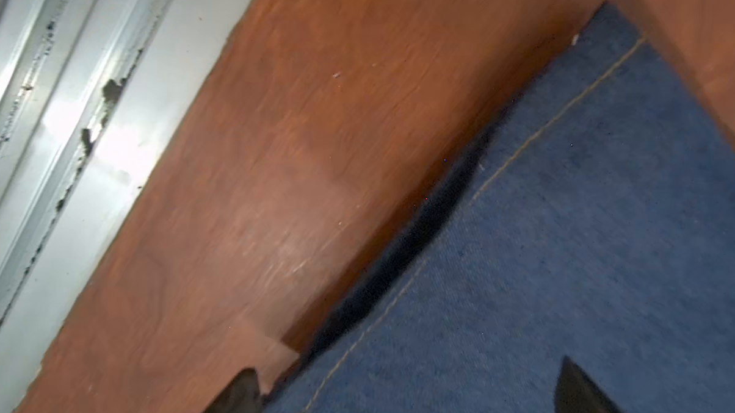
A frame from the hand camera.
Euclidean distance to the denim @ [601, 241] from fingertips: 9.0 cm
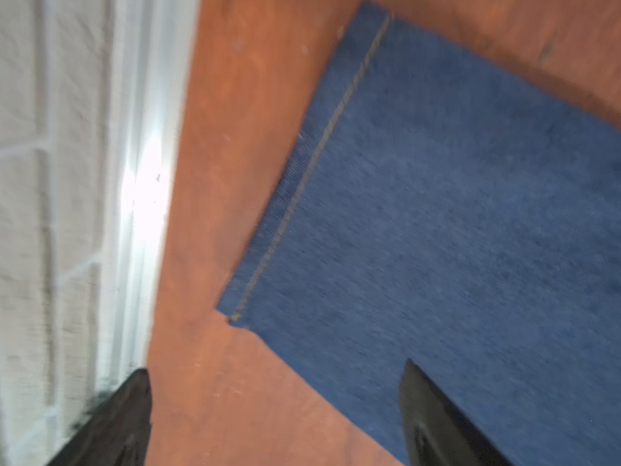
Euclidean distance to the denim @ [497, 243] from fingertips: 11.0 cm
